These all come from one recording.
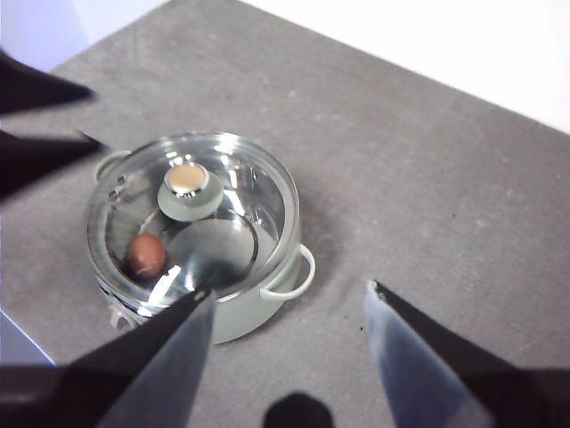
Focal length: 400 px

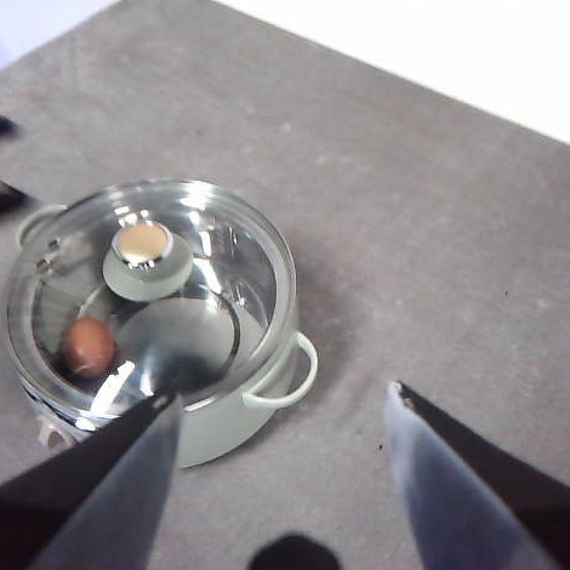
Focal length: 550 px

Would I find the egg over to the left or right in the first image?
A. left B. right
A
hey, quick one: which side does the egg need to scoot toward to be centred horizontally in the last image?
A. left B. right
B
